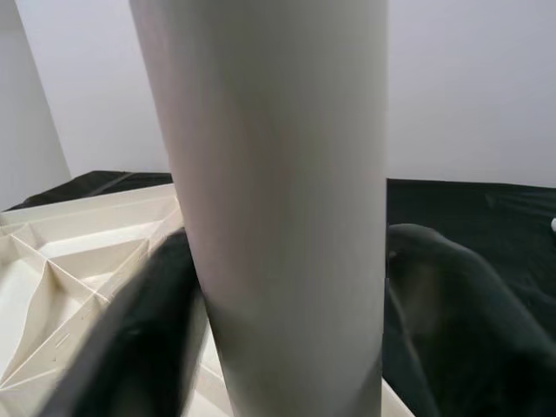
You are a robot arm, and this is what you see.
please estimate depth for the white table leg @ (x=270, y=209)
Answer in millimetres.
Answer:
55 millimetres
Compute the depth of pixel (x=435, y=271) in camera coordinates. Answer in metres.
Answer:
0.070 metres
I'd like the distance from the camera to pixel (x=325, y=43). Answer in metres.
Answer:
0.051 metres
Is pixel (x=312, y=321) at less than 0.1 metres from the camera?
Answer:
yes
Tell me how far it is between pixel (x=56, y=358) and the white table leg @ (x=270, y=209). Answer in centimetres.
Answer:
24.4 centimetres
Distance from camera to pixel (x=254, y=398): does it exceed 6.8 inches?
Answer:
no
